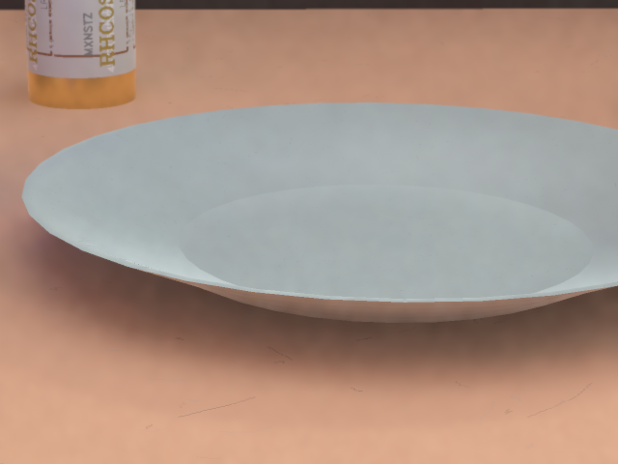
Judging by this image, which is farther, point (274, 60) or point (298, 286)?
point (274, 60)

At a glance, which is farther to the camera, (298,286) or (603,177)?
(603,177)

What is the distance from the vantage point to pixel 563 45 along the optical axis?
1.031 metres

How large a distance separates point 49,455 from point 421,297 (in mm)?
160

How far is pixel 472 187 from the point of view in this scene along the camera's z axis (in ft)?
2.381

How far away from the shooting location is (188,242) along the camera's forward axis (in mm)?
655

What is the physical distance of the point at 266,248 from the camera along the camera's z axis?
2.128 ft

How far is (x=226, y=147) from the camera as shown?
2.426 feet

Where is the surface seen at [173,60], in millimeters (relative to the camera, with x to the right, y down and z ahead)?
(-73, -92, 980)

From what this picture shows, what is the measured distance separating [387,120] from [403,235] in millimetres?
111

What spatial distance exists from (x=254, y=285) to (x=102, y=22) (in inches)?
11.29

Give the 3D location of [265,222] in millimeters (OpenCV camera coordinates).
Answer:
(-16, -3, 679)

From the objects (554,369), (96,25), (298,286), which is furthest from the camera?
(96,25)

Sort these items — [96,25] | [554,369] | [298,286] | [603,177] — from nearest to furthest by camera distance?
[554,369] < [298,286] < [603,177] < [96,25]

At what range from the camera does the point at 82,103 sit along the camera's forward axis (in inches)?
34.16

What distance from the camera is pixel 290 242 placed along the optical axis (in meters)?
0.657

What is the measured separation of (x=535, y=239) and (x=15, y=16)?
1.709 feet

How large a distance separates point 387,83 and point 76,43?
166 millimetres

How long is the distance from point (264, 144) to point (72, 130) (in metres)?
0.120

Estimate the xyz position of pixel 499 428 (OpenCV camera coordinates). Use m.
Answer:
(0.053, 0.054, 0.507)

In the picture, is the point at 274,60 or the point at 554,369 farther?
the point at 274,60

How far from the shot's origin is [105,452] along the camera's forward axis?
1.601ft

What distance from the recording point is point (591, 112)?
0.874 m
